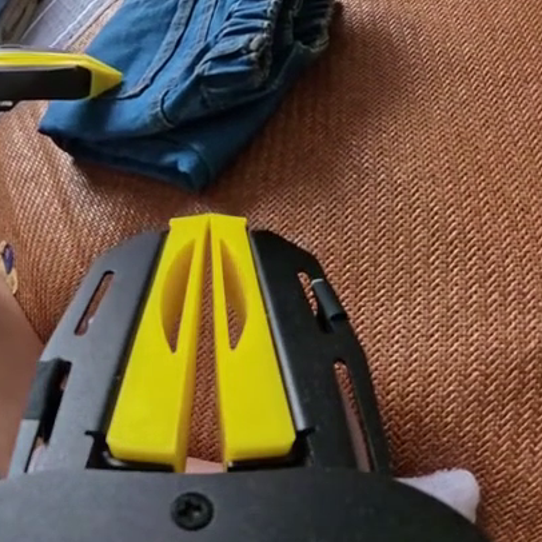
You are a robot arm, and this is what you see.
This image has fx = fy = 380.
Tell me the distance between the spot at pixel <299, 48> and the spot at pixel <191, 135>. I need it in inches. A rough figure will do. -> 3 in
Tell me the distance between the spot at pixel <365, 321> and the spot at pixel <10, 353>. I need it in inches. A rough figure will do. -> 9 in
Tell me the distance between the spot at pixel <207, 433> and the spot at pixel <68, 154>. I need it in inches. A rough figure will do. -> 10 in
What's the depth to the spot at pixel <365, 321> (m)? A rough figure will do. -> 0.18 m
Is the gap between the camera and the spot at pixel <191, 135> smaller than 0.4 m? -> yes
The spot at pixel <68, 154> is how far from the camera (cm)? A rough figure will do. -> 30 cm
